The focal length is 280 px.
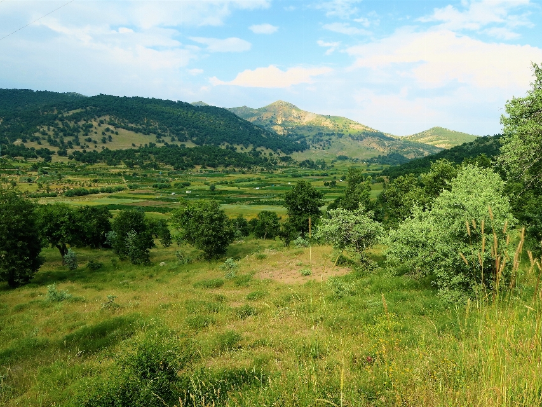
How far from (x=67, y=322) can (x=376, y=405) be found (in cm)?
2168

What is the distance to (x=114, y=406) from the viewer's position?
7208 mm

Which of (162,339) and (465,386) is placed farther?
(162,339)

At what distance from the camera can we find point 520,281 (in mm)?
13041

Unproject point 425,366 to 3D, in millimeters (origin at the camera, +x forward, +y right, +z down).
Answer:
(5554, 3119, 3287)

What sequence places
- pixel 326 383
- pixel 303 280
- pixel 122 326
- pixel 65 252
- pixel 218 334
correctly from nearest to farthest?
pixel 326 383, pixel 218 334, pixel 122 326, pixel 303 280, pixel 65 252

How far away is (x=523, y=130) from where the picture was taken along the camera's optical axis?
15.6m

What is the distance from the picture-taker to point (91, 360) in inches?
520

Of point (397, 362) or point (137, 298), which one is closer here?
point (397, 362)

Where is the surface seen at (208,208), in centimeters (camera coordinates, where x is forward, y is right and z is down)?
(4522, -987, 89)

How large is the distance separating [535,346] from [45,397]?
14.2 m

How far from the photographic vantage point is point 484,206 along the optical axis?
11493mm

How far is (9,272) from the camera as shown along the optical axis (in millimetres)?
32633

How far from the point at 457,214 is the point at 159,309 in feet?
62.2

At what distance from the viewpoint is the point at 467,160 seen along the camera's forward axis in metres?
45.9

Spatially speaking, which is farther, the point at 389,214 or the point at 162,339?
the point at 389,214

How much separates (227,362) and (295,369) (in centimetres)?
431

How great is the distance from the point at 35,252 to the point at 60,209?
1484 centimetres

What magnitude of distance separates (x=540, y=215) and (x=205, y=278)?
29.5 metres

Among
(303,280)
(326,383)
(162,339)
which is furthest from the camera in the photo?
(303,280)

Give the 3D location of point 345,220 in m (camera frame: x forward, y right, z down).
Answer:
(24.27, 6.56, 1.48)

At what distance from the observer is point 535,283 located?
4806mm

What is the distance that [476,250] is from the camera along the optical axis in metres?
11.7
